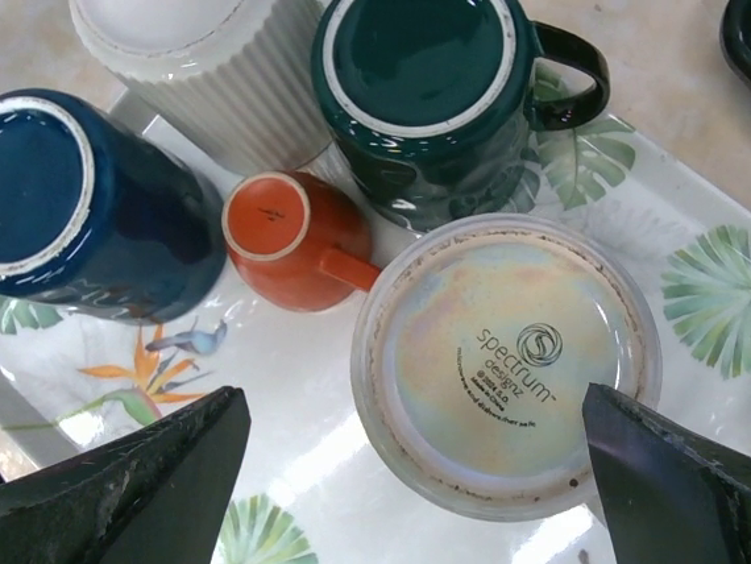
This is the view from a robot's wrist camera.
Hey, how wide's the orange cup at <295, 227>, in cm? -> 6.0 centimetres
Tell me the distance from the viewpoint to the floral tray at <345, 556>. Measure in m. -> 0.270 metres
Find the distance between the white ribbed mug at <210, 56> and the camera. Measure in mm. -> 201 millimetres
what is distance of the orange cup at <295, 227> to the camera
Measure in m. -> 0.231 metres
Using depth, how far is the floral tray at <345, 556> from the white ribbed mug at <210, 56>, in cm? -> 22.1 centimetres
